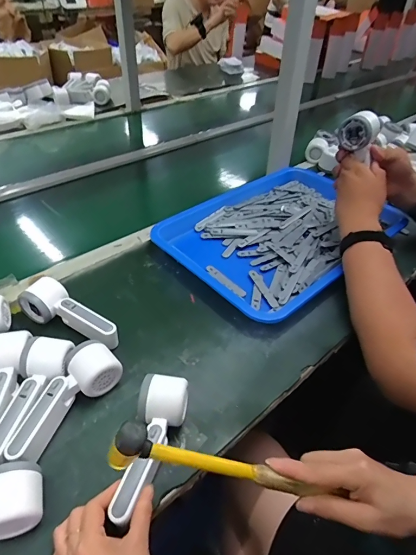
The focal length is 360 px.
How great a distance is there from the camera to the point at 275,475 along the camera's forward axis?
0.32 m

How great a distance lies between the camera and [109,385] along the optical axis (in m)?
0.47

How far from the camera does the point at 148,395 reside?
1.412 ft

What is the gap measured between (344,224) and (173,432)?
1.463 ft

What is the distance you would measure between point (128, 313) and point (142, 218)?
1296mm

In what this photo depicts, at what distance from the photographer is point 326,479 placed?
313 mm

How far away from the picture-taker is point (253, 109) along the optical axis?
2124mm

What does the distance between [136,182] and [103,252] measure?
3.299 feet

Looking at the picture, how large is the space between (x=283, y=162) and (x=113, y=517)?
2.869ft

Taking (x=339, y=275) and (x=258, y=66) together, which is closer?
(x=339, y=275)

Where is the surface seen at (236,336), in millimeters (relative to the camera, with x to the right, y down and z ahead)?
(45, 93, 568)

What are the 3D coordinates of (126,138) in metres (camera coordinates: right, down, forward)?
(-0.302, -0.510, 1.359)

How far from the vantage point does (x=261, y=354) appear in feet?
1.79

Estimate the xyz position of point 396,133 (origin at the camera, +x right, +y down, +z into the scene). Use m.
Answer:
(0.589, -0.451, 1.150)

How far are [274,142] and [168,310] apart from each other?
586 mm

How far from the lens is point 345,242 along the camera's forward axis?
2.020 ft

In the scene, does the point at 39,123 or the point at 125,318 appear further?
the point at 39,123

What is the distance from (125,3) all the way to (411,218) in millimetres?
1066

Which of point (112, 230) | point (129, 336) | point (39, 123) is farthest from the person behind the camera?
point (112, 230)

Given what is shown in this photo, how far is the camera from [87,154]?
4.335ft

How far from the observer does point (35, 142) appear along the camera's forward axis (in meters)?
1.21

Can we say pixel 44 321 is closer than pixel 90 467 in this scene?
No

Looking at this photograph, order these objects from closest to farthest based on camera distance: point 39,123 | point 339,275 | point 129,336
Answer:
point 129,336 < point 339,275 < point 39,123
